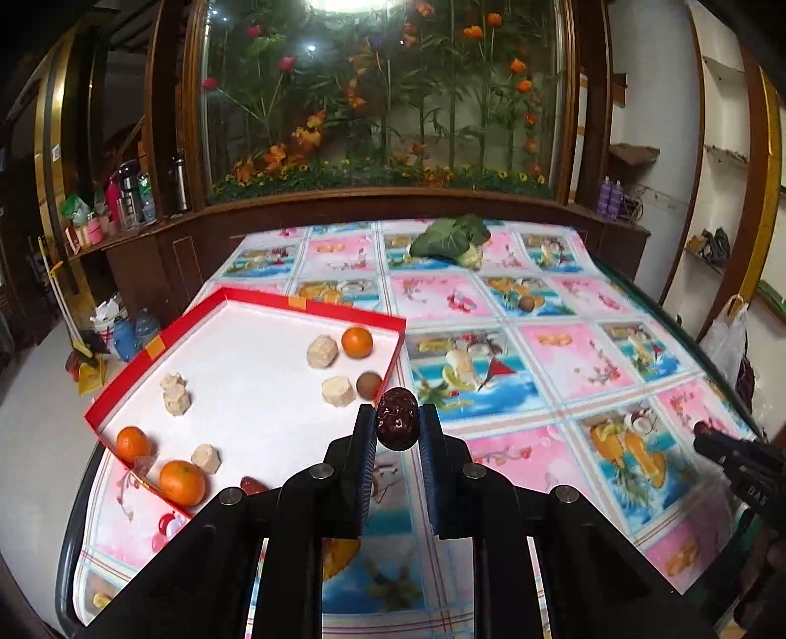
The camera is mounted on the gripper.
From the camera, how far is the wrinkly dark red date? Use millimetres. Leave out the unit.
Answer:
111
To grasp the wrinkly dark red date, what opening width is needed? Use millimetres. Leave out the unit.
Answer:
16
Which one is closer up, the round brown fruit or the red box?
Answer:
round brown fruit
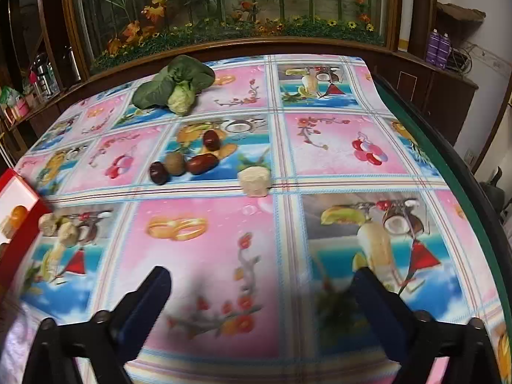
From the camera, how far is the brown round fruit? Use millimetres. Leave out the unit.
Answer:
201
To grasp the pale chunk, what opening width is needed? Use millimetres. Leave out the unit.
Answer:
26
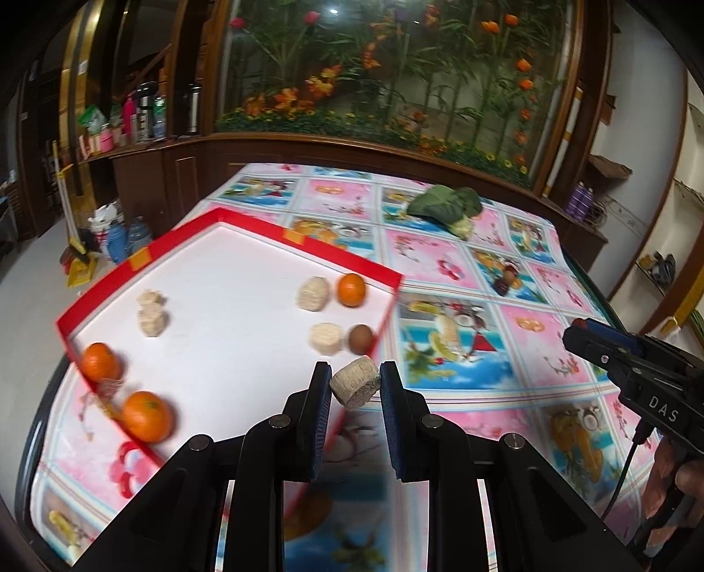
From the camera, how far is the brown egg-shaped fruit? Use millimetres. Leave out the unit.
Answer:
240
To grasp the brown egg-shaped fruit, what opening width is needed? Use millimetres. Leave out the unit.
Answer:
25
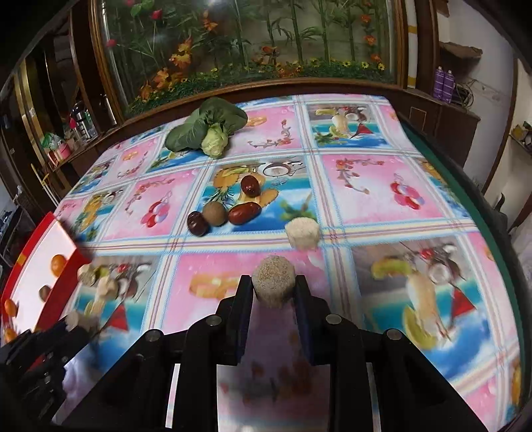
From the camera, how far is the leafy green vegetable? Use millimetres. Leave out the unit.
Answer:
264
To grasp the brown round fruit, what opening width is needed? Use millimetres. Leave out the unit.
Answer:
21
